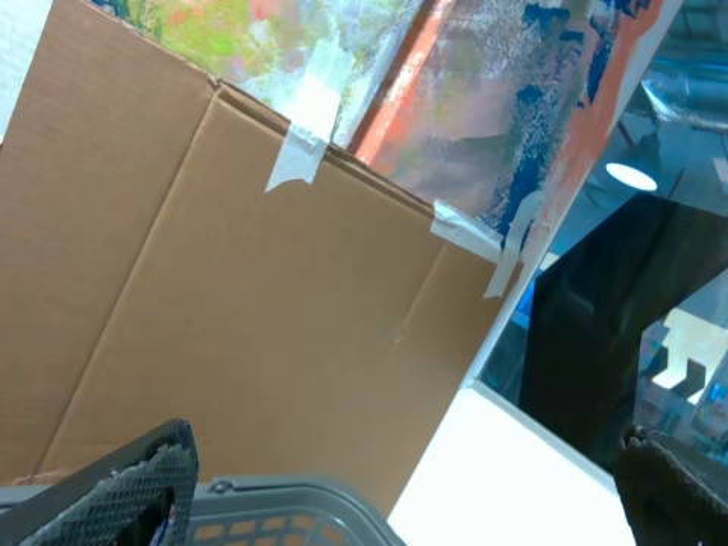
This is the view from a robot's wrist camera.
Is the spot at pixel <507, 144> nearer the camera than the spot at pixel <525, 238>, or is it the reverse? -> The closer one is the spot at pixel <507, 144>.
Compared with the spot at pixel <385, 351>, is the spot at pixel <123, 197> farther from the camera? (Y/N) -> N
I'd like to know which is nearer the camera: the spot at pixel <419, 111> or the spot at pixel <634, 203>. -> Should be the spot at pixel <419, 111>.
What is the depth value of the spot at pixel <282, 273> in cm? -> 56.7 cm from the camera.
